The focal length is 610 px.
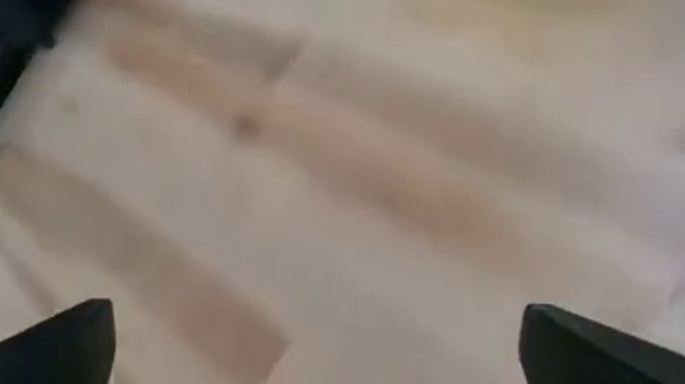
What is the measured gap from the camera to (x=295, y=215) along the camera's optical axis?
381mm

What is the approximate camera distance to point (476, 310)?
31.8cm

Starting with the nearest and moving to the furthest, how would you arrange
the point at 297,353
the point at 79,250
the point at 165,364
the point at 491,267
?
1. the point at 491,267
2. the point at 297,353
3. the point at 165,364
4. the point at 79,250

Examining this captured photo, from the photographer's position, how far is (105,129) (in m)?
0.485

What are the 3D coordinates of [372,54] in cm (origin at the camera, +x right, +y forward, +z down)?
(1.7, 39.8, -8.7)

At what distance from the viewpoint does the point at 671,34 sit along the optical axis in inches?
12.88

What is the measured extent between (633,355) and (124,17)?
524mm

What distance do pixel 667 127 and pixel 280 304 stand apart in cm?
22.2

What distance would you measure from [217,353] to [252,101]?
6.91 inches

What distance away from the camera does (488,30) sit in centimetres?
37.0

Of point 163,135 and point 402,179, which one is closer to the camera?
point 402,179

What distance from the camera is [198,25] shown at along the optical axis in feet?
1.570

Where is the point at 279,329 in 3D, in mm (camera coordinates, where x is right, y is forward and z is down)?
(-39, 359, 82)

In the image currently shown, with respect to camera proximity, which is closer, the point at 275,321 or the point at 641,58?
the point at 641,58

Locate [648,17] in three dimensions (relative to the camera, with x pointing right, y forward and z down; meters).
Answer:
(0.154, 0.335, -0.088)

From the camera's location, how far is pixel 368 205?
1.191 feet

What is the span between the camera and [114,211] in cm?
44.9

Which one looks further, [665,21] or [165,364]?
[165,364]

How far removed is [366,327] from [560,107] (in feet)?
0.511

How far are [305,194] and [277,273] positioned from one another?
0.052 m

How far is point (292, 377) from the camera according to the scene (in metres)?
0.344

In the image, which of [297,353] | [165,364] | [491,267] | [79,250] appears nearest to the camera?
[491,267]
